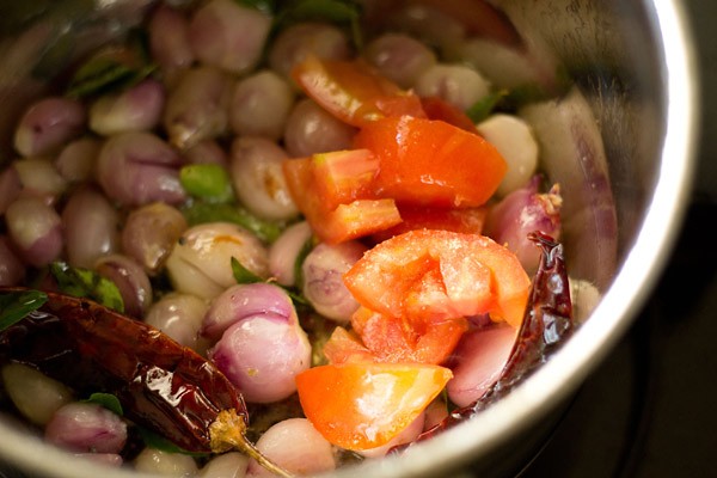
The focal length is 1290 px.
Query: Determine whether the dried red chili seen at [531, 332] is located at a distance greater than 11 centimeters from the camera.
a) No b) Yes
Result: b)
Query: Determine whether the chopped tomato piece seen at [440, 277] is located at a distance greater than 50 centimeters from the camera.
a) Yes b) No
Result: b)
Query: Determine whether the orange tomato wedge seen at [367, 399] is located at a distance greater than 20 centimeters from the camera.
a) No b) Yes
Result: b)
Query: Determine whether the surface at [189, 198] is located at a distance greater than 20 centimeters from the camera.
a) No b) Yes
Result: b)
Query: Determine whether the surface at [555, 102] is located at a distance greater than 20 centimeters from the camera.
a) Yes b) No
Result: a)
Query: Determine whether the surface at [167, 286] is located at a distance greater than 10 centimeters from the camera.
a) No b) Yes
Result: b)
